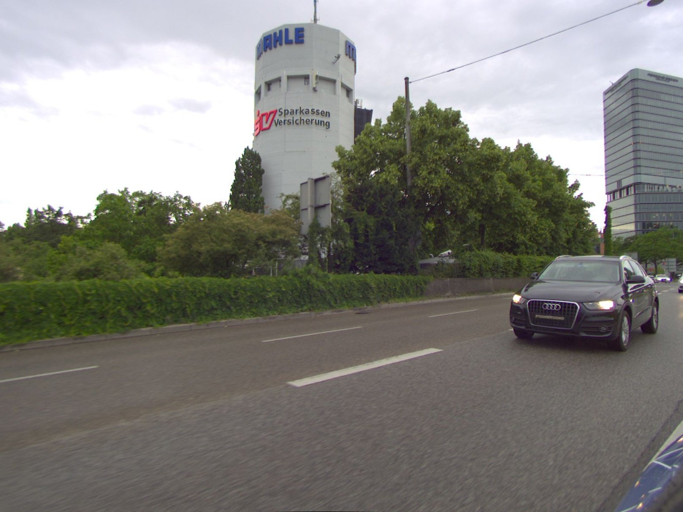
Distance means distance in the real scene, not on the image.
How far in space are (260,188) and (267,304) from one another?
46.3 metres

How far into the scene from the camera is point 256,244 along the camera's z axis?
14.4 metres

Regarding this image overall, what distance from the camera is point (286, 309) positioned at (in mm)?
13223

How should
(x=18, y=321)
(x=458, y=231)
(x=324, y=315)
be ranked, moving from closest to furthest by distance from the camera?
(x=18, y=321)
(x=324, y=315)
(x=458, y=231)

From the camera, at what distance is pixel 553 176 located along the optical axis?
38.8 m

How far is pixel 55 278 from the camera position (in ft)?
37.1

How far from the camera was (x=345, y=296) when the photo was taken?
606 inches

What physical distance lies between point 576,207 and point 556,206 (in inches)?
372

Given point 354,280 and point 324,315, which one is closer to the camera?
point 324,315

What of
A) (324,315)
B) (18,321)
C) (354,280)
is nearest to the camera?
(18,321)

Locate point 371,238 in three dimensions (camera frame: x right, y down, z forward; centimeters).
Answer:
(133, -74, 1922)

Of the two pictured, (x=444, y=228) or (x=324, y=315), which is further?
(x=444, y=228)

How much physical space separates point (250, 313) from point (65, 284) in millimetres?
4702

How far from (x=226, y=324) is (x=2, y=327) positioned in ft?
15.9

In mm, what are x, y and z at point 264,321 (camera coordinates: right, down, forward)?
(-2206, 1793, 11992)

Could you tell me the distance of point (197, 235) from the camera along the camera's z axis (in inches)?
559

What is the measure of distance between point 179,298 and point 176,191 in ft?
132

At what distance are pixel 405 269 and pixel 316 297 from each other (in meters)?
7.31

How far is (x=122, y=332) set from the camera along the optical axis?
31.3 ft

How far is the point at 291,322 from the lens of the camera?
37.6ft

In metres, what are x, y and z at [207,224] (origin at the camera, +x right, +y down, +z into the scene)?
(-4.34, -0.99, 13.51)

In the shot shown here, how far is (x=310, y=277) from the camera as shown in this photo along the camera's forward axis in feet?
46.5

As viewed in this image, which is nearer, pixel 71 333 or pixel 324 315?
pixel 71 333
